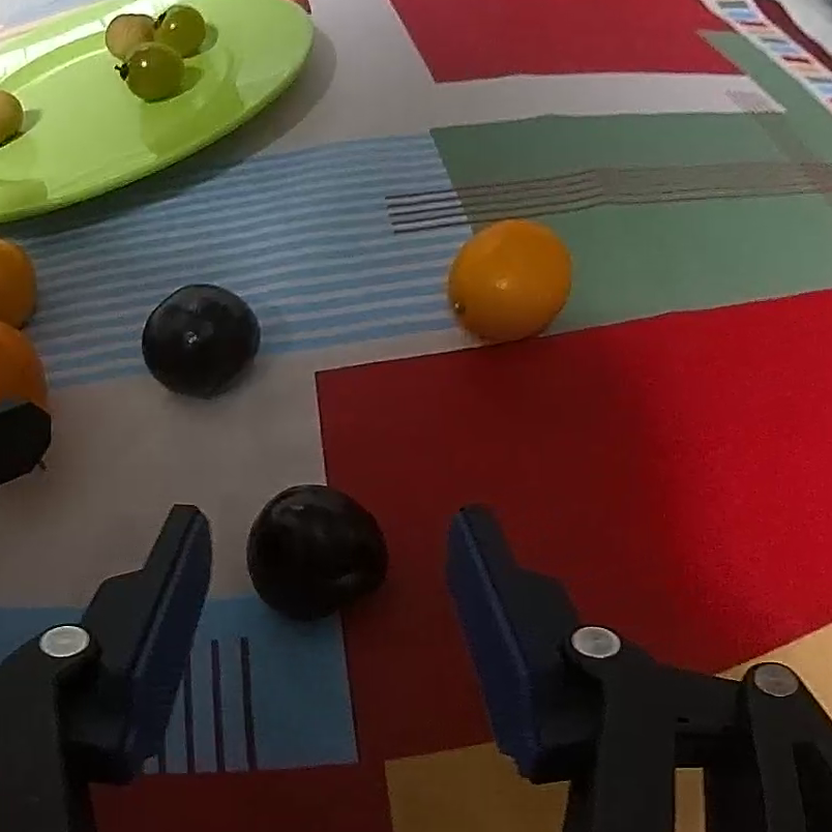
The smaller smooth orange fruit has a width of 3.3 centimetres.
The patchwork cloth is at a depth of 14.3 centimetres.
